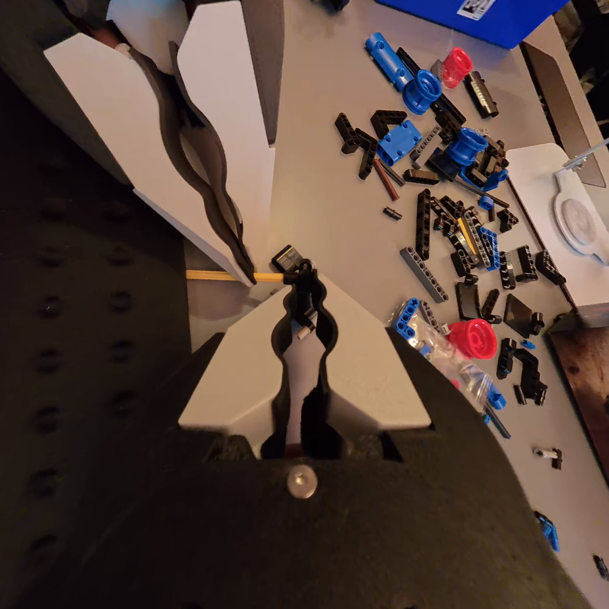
Give me the range from the camera to the spot at pixel (366,186). Answer in inches. Round it. Answer in a sentence.
The camera is 8 in from the spot at pixel (366,186).
Give me the range from the camera to the spot at pixel (318,252). Answer in inches. Round it. Answer in a sentence.
The camera is 7 in from the spot at pixel (318,252).
Give me the range from the camera to the spot at pixel (437,32). Answer in inches. Round it. Answer in a sentence.
The camera is 12 in from the spot at pixel (437,32).
Give me the range from the camera to the spot at pixel (591,453). Answer in inches. Round it. Answer in a sentence.
The camera is 9 in from the spot at pixel (591,453).
Give me the range from the camera to the spot at pixel (500,385). Answer in inches. Round it. Answer in a sentence.
The camera is 9 in from the spot at pixel (500,385).
